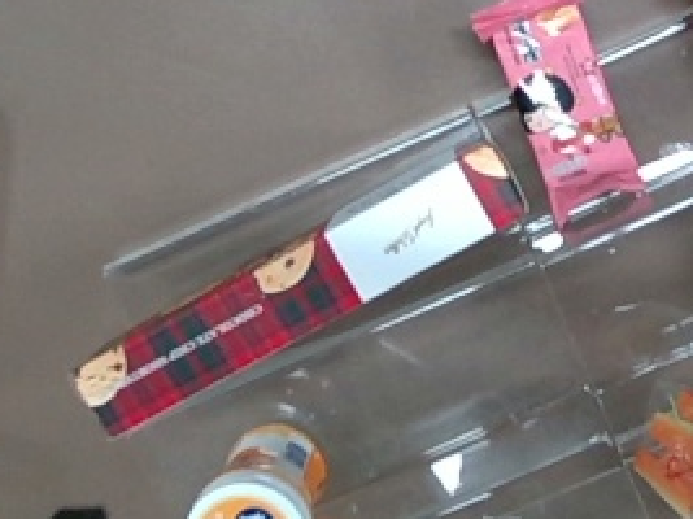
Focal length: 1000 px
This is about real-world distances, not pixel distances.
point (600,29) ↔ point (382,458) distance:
28.4 cm
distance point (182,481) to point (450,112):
26.9 cm
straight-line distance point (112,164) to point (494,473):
28.8 cm
